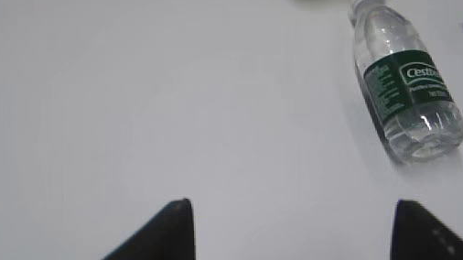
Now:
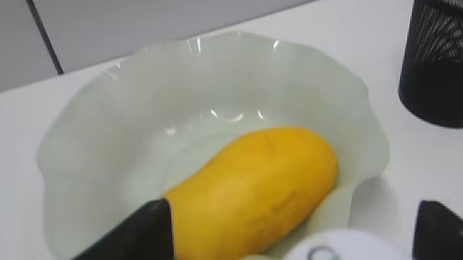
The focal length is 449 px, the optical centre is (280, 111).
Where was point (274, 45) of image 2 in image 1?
out of view
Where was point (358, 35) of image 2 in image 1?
out of view
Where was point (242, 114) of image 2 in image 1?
out of view
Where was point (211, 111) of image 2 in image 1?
out of view
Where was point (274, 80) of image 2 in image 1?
out of view
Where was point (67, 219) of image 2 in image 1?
out of view
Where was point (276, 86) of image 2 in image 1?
out of view
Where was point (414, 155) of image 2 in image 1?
out of view
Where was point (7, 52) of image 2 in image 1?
out of view
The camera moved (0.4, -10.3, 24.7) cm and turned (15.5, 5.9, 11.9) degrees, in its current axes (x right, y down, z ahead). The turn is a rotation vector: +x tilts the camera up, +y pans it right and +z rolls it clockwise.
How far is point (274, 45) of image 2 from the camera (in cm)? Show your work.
Match in image 1: out of view, so can't triangulate
Estimated depth ≈ 35.5 cm
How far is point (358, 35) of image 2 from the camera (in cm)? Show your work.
Match in image 1: out of view, so can't triangulate
Estimated depth ≈ 44.7 cm
